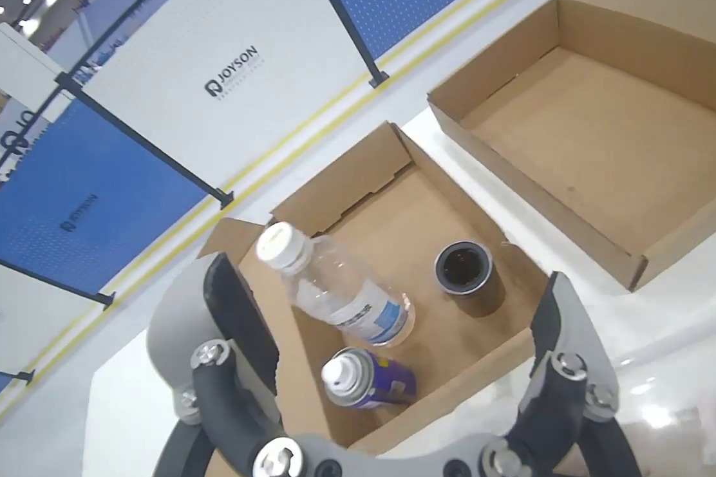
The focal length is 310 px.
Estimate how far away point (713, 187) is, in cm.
26.1
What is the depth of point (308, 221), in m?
0.440
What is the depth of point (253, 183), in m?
2.248
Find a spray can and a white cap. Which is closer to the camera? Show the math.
Spray can: at (360, 378), depth ≈ 22.6 cm
White cap: at (282, 244), depth ≈ 20.0 cm
Depths: 20.0 < 22.6
Answer: white cap
